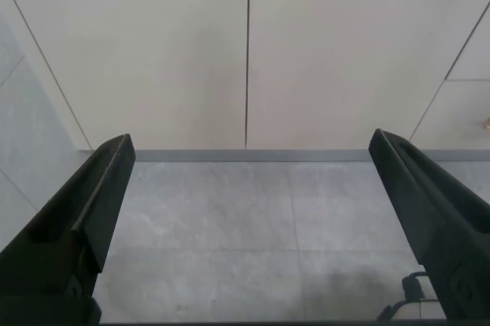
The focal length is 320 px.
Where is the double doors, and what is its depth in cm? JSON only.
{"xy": [161, 55], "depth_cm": 66.1}
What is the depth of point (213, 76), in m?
0.700
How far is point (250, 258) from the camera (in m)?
0.834
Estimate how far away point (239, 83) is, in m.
0.714
